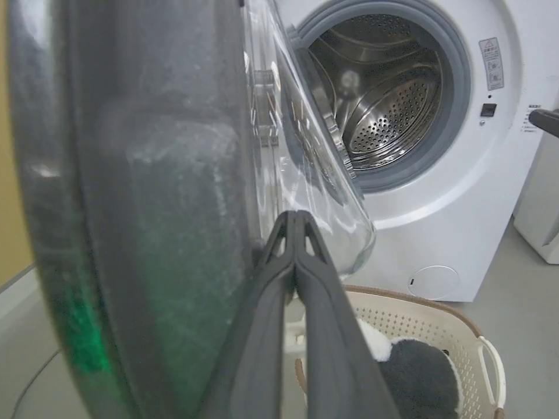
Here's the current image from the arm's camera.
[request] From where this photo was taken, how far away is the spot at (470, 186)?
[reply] Around 505 mm
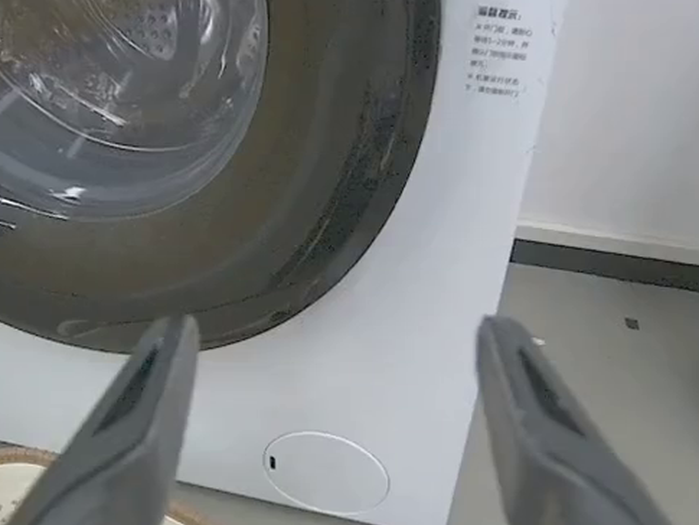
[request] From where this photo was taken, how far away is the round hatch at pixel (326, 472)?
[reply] Around 614 mm
